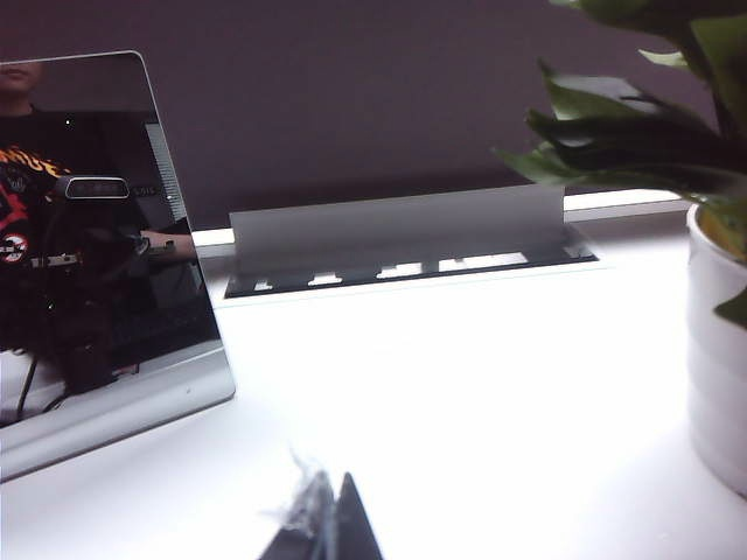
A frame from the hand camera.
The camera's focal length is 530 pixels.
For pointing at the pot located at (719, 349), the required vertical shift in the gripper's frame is down.
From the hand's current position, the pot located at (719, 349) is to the right.
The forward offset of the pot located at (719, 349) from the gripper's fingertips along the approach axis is 14.1 centimeters.
